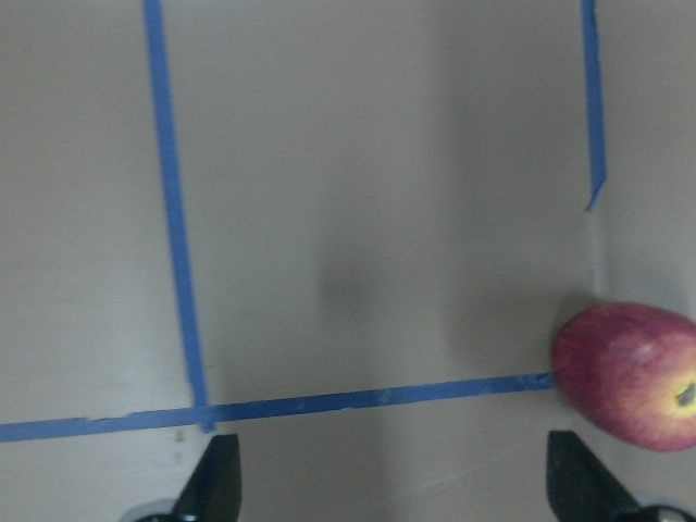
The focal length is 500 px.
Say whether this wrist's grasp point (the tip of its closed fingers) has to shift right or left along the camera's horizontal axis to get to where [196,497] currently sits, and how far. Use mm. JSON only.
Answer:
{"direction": "left", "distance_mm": 47}

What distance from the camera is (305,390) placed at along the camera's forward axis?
0.29m

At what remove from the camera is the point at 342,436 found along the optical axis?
0.29m

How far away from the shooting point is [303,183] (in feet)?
0.93

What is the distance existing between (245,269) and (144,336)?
6.7 centimetres

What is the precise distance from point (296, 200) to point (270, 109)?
5.2 cm

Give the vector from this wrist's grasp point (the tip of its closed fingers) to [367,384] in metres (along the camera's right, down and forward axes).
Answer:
(-0.003, 0.013, 0.132)

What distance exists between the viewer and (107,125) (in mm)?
273

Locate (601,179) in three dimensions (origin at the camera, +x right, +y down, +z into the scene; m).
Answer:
(0.148, -0.049, 0.297)

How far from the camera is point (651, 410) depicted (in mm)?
239

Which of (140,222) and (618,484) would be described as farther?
(140,222)

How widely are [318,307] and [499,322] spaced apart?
0.351ft

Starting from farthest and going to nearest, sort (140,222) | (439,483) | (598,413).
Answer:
(439,483) → (140,222) → (598,413)

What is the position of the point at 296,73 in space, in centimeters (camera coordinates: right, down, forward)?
(-3.0, -10.5, 27.9)

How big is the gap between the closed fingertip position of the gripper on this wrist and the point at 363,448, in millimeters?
144

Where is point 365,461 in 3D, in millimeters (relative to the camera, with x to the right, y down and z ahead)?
(9, 116, 295)

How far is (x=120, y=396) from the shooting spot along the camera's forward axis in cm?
28.2

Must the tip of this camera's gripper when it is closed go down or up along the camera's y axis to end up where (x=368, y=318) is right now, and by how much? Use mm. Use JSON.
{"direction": "up", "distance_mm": 26}

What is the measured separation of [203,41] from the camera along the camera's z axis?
274 mm

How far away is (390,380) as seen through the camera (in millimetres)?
293

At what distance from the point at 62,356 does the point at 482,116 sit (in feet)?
0.89

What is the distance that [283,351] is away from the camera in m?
0.29

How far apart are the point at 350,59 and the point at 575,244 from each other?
16.9 cm

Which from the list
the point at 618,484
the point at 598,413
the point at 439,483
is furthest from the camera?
the point at 439,483

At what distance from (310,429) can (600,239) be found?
0.20 metres

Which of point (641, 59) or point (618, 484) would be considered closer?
point (618, 484)
